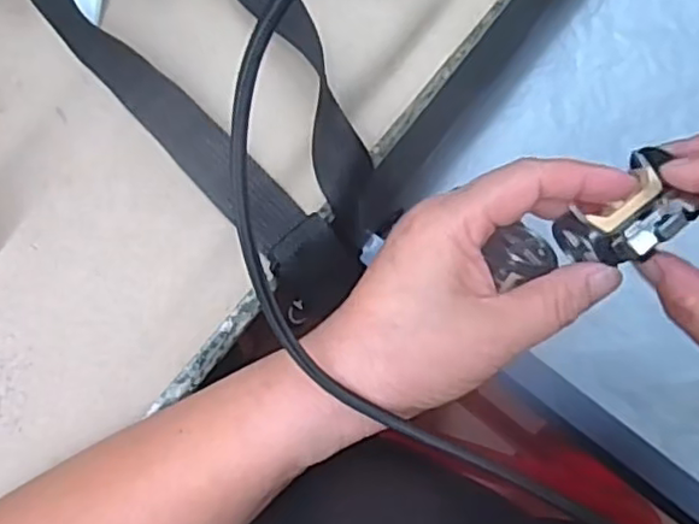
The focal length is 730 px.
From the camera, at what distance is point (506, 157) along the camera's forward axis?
573 millimetres

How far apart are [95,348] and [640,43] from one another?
47.8 cm

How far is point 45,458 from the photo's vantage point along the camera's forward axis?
287mm

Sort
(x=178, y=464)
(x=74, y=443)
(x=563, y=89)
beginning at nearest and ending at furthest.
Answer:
1. (x=178, y=464)
2. (x=74, y=443)
3. (x=563, y=89)

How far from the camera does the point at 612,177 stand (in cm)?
27.5

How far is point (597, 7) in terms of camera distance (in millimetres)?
582

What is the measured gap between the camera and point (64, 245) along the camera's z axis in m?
0.299

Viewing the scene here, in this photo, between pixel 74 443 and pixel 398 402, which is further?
pixel 74 443

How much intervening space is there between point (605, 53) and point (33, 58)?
0.435m

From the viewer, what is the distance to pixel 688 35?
1.922 ft

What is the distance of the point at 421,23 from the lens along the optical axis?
12.26 inches

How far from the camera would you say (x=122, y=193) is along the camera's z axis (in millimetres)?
302

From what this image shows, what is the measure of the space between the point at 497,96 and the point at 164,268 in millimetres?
356

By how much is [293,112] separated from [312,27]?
0.040 metres

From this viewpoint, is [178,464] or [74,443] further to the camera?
[74,443]

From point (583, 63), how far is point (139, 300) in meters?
0.422

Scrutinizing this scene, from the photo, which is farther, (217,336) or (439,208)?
(217,336)

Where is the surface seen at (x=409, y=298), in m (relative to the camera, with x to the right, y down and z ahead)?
(0.020, 0.013, 0.261)

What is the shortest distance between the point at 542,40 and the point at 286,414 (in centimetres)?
42.4

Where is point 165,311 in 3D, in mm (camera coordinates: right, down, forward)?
(-76, 20, 297)

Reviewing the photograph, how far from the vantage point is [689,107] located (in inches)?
22.83

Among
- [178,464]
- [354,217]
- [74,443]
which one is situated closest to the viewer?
[178,464]

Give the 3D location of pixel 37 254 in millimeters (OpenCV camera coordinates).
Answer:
(-132, -3, 298)
